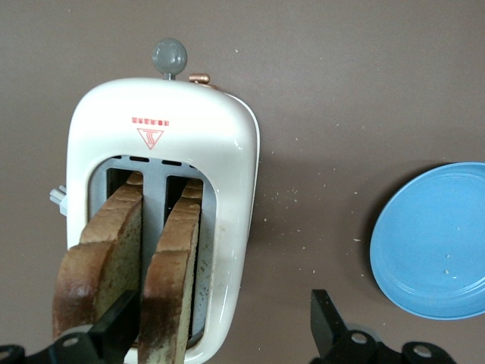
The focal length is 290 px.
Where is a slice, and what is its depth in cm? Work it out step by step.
Location: (98, 268)
Endpoints: (54, 336), (141, 216)
Apparent size = √((141 - 54)² + (336 - 216)²) = 148 px
True size ≈ 8.1 cm
Distance from the camera = focal length × true size / apparent size = 290 × 8.1 / 148 = 15.9 cm
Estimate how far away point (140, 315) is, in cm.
15.1
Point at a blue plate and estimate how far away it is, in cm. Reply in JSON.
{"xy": [428, 235], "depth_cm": 35.7}
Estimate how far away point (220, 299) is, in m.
0.213
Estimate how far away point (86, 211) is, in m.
0.203
